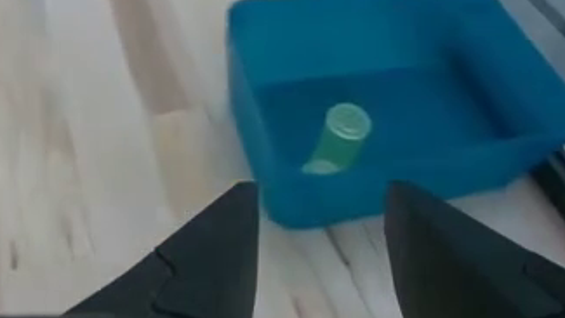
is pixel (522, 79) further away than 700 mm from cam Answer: no
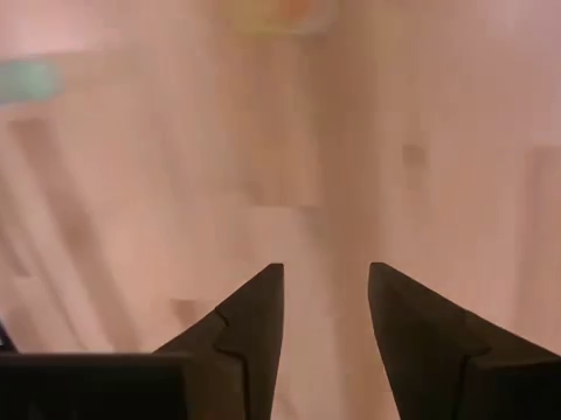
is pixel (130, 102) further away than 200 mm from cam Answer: yes
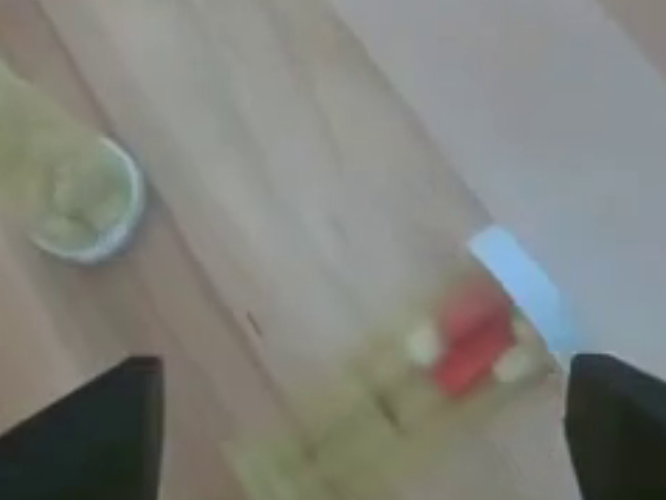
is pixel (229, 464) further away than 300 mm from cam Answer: no
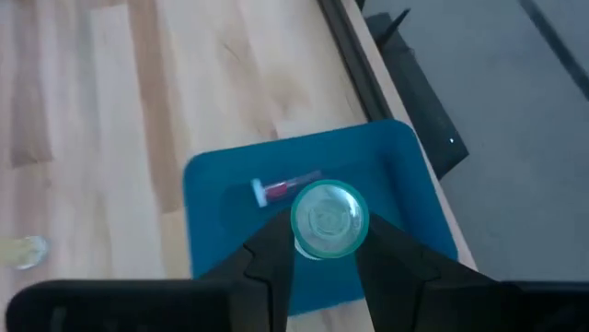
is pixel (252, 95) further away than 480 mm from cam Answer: no
